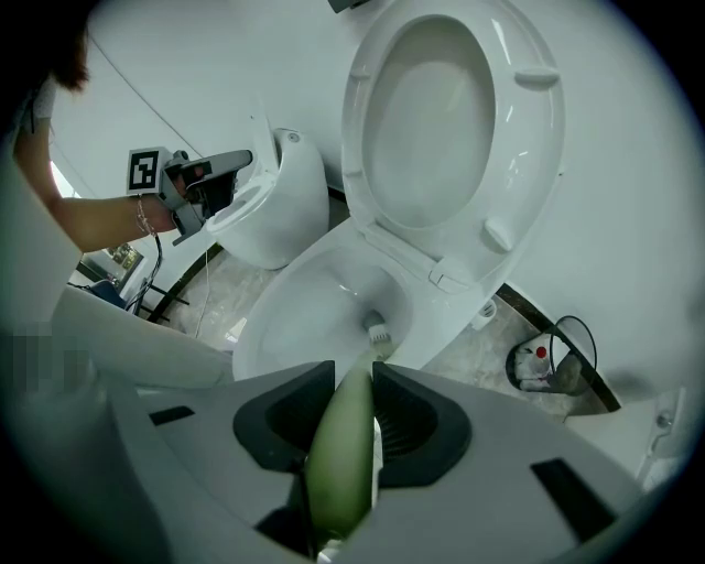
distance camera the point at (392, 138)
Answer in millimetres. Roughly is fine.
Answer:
The depth is 238 millimetres.
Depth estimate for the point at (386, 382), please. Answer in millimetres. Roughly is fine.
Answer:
Close to 87 millimetres.
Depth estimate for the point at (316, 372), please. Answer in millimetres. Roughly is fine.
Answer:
Looks like 88 millimetres.
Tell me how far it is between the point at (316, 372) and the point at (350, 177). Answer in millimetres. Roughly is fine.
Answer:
~365 millimetres
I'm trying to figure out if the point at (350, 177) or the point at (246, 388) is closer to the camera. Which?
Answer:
Pretty sure it's the point at (246, 388).
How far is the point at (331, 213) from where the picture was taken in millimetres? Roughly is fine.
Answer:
It's about 1120 millimetres away.
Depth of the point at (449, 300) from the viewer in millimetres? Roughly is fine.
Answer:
It's about 277 millimetres away.
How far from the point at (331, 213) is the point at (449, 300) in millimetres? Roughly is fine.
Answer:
Just about 1045 millimetres.
